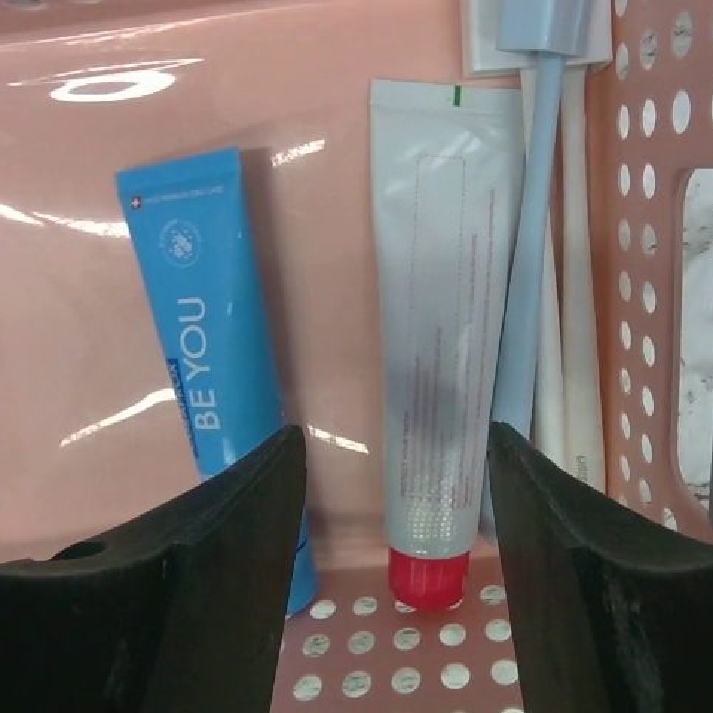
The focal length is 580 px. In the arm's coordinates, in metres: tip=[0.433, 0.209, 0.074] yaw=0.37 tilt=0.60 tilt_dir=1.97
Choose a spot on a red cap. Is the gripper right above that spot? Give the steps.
Red cap: at (422, 583)
Where the gripper would land: (401, 402)
Gap right in the picture ≈ 0.005 m
Gap up in the picture ≈ -0.059 m
Picture right, in the arm's axes = (cos(yaw), sin(yaw)) = (cos(0.37), sin(0.37)) = (0.932, 0.362)
Picture up, in the arm's axes = (-sin(yaw), cos(yaw)) = (-0.362, 0.932)
Move = gap right · picture right + gap up · picture up = 0.005 · (0.932, 0.362) + (-0.059) · (-0.362, 0.932) = (0.026, -0.053) m
Target = tip + move = (0.433, 0.209) + (0.026, -0.053) = (0.459, 0.156) m
Distance to move = √(0.026² + (-0.053)²) = 0.059 m
Lined up (within 0.02 m)? 0.059 ≥ 0.02, so no
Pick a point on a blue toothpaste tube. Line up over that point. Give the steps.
Blue toothpaste tube: at (184, 204)
Where the gripper would land: (401, 402)
Gap right in the picture ≈ -0.060 m
Gap up in the picture ≈ 0.059 m
Picture right, in the arm's axes = (cos(yaw), sin(yaw)) = (cos(0.37), sin(0.37)) = (0.932, 0.362)
Picture up, in the arm's axes = (-sin(yaw), cos(yaw)) = (-0.362, 0.932)
Move = gap right · picture right + gap up · picture up = -0.060 · (0.932, 0.362) + 0.059 · (-0.362, 0.932) = (-0.077, 0.033) m
Target = tip + move = (0.433, 0.209) + (-0.077, 0.033) = (0.356, 0.242) m
Distance to move = √((-0.077)² + 0.033²) = 0.084 m
Lined up to begin with (within 0.02 m)? 0.084 ≥ 0.02, so no
